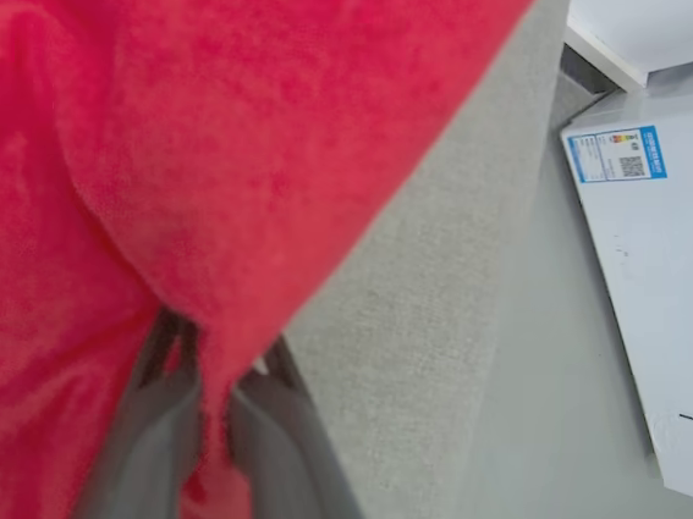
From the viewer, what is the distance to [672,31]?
82.7cm

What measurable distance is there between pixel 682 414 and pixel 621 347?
0.103 metres

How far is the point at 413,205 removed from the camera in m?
0.240

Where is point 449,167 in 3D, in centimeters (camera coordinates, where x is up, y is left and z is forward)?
(3.6, -3.9, 25.3)

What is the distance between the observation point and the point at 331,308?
218 mm

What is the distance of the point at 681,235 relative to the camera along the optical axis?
32.36 inches

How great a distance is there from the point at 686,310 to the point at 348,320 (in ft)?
2.402

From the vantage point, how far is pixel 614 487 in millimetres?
900

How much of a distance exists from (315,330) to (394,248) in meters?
0.046

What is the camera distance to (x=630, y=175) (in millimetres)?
848

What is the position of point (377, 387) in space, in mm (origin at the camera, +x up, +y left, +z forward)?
(-48, -11, 233)

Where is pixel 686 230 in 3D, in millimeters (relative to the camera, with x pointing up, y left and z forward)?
(35, -395, 814)

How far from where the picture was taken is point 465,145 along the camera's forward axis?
0.258 m

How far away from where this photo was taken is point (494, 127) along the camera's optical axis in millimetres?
268

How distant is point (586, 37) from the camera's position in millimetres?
858
